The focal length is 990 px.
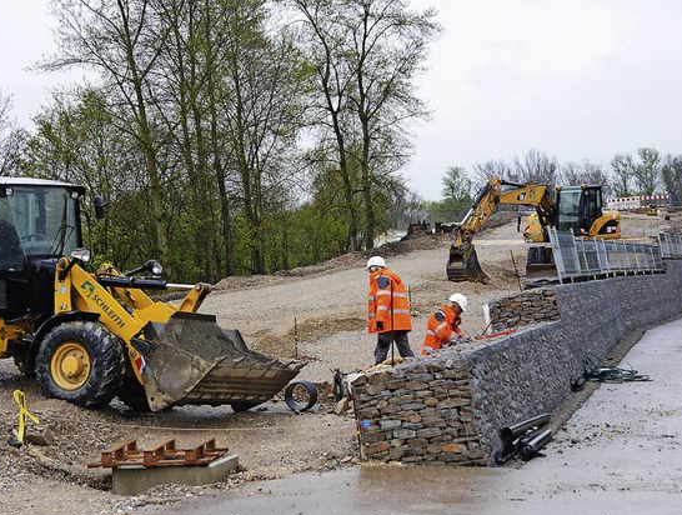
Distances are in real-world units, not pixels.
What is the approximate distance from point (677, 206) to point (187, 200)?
4976 cm

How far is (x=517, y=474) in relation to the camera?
9.61 metres

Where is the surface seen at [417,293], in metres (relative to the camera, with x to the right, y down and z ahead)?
(2.25, 1.05, 28.93)

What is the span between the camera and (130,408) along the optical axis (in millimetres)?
13444

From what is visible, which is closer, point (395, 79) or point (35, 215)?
point (35, 215)

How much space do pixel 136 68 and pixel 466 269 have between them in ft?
42.7

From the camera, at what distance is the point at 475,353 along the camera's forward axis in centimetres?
1032

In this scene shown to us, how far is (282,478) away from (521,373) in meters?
4.14

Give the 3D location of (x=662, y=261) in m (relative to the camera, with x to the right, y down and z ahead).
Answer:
(11.89, 0.16, 36.44)

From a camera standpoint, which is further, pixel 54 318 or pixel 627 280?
pixel 627 280

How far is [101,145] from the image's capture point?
37863 mm

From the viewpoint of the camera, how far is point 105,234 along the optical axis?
123ft

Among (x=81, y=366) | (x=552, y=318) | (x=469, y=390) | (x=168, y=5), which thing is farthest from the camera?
(x=168, y=5)

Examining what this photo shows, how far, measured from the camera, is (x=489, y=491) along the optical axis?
8.69 m

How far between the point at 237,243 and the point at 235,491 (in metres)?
37.4

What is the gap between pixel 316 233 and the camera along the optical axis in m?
55.6

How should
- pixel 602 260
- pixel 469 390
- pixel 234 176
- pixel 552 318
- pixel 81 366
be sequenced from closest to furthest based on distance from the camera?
pixel 469 390 → pixel 81 366 → pixel 552 318 → pixel 602 260 → pixel 234 176

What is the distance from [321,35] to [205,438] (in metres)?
34.2

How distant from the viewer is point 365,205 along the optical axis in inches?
1741

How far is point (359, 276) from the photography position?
33.8 m

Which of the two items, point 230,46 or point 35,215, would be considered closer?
point 35,215

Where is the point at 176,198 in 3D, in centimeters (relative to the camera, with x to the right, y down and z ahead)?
(-642, -232, 3854)

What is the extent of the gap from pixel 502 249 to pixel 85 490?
3744cm
